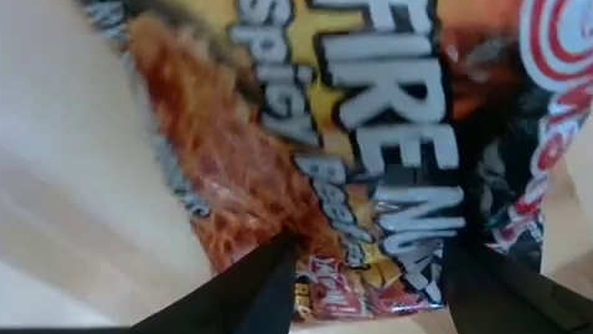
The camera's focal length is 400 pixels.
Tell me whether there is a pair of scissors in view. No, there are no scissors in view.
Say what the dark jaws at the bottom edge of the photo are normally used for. They are used for gripping and holding objects.
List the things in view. A shiny printed food packet, dark gripper fingers and a pale beige surface are in view.
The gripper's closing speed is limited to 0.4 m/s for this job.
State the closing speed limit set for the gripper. 0.4 m/s
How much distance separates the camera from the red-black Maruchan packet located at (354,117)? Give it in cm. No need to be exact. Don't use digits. Eight centimetres.
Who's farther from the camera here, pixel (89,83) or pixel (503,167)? Pixel (89,83).
